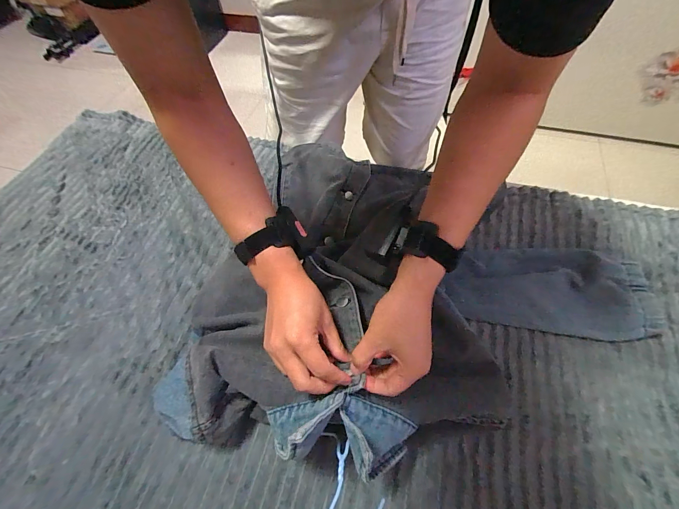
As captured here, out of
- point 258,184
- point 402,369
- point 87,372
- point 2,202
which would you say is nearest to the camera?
point 402,369

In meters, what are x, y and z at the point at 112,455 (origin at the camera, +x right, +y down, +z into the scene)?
(-0.298, 0.264, 0.414)

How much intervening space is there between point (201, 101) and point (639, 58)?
1.576 metres

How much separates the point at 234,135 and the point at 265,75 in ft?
1.456

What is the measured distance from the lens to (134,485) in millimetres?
396

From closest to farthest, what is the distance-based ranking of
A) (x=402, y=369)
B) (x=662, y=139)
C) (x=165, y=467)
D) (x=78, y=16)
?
(x=402, y=369), (x=165, y=467), (x=662, y=139), (x=78, y=16)

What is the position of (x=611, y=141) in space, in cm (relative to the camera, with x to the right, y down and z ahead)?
(113.0, -47.0, 131.4)

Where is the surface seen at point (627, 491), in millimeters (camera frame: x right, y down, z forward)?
(340, 280, 373)

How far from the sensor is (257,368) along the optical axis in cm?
36.6

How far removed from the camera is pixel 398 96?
568 mm

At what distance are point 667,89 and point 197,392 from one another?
177.7cm

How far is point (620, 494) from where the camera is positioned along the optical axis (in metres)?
0.372

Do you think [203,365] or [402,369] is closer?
[402,369]

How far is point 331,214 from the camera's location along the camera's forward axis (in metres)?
0.556

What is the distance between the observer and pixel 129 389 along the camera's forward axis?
1.492ft

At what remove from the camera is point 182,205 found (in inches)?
24.41

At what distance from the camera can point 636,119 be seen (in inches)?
49.55

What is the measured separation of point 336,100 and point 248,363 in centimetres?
48.6

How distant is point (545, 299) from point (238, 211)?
46.8cm

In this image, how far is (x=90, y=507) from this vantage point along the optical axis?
0.388 metres

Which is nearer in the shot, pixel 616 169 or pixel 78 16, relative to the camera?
pixel 616 169

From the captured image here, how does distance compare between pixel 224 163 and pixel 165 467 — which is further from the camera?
pixel 165 467

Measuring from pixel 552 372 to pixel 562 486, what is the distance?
5.33 inches
